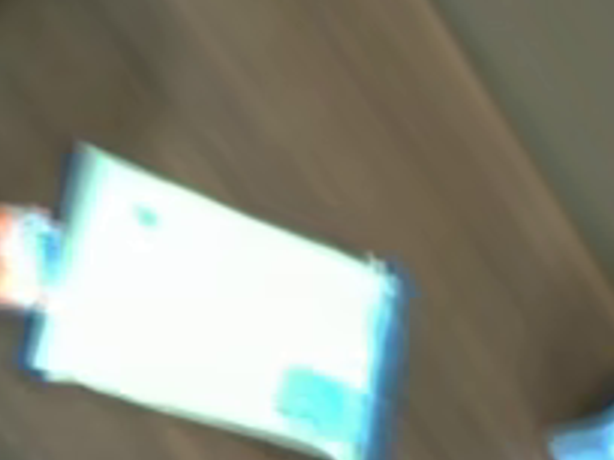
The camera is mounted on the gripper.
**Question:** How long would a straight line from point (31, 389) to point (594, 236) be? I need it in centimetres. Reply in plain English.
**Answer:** In the real scene, point (31, 389) and point (594, 236) are separated by 47 centimetres, point to point.

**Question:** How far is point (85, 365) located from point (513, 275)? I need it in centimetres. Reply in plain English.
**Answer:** The Euclidean distance from point (85, 365) to point (513, 275) measures 35 centimetres.

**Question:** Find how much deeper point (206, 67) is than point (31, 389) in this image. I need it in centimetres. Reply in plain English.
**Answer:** The extra depth of point (206, 67) over point (31, 389) is 12 centimetres.

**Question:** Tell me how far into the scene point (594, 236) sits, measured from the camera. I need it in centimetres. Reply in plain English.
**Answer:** From the lens, point (594, 236) is about 81 centimetres away.

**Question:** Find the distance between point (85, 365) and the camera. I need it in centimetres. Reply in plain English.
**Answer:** The camera depth at point (85, 365) is 52 centimetres.

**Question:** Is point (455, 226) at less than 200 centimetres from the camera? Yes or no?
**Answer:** Yes.

